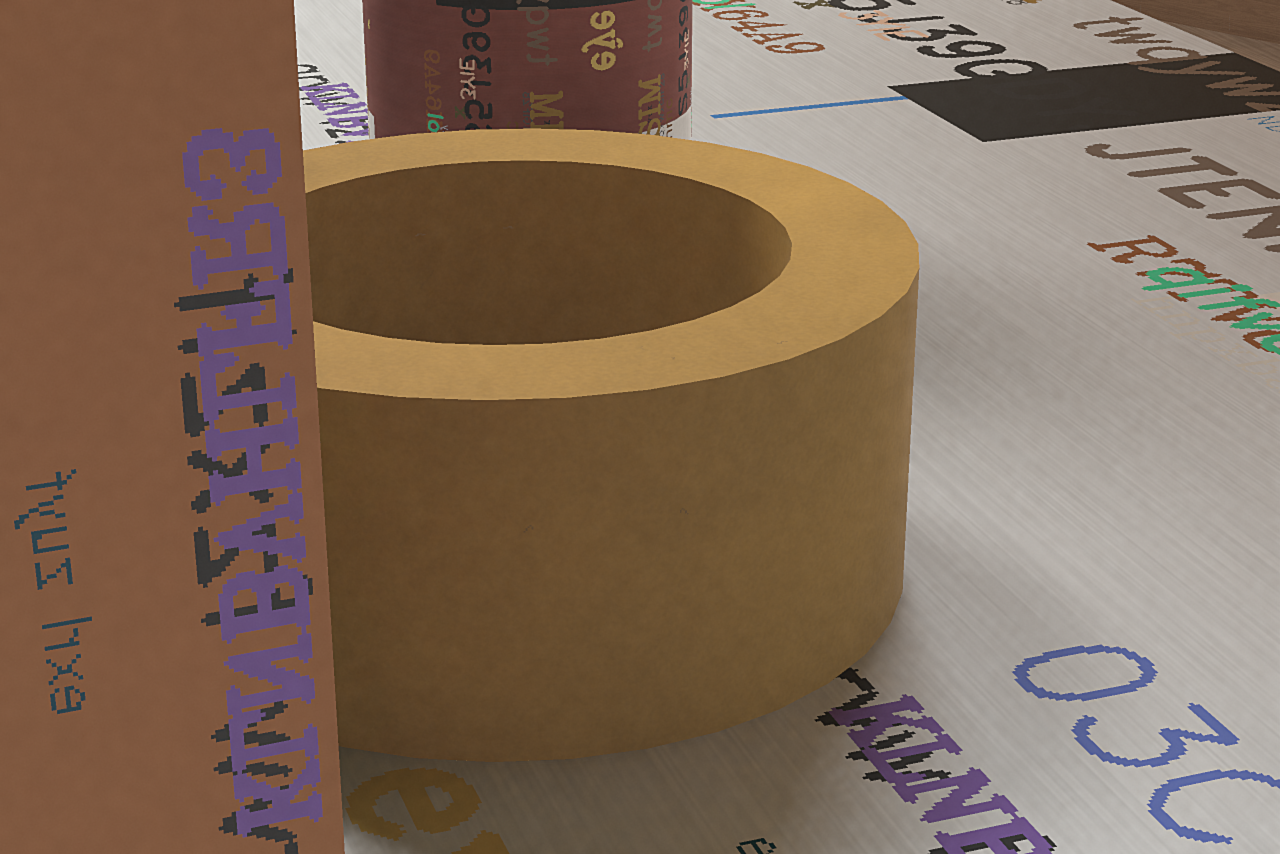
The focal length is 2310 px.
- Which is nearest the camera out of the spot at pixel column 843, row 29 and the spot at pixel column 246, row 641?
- the spot at pixel column 246, row 641
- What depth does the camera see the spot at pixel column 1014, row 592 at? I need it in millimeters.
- 324 millimetres
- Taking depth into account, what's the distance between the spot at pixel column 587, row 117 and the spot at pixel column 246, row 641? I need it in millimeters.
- 266 millimetres
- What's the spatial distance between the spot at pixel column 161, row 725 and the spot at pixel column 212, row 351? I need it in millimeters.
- 31 millimetres
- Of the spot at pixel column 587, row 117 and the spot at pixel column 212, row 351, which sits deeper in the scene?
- the spot at pixel column 587, row 117
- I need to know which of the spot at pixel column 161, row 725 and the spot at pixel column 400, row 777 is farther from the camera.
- the spot at pixel column 400, row 777
